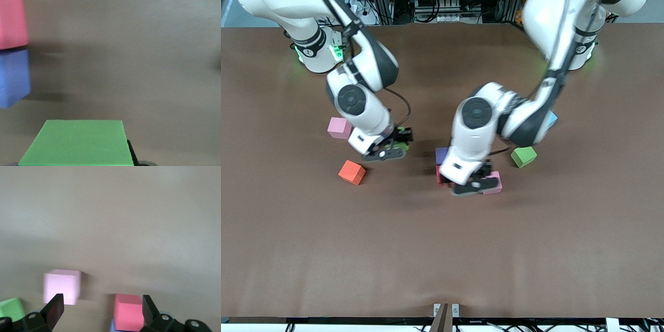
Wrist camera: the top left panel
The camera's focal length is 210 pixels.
depth of the green block at [77, 154]: 117 mm
depth of the spot at [77, 43]: 256 mm
depth of the spot at [200, 3]: 234 mm
depth of the spot at [160, 36]: 247 mm
depth of the spot at [136, 69]: 261 mm
depth of the spot at [182, 102]: 270 mm
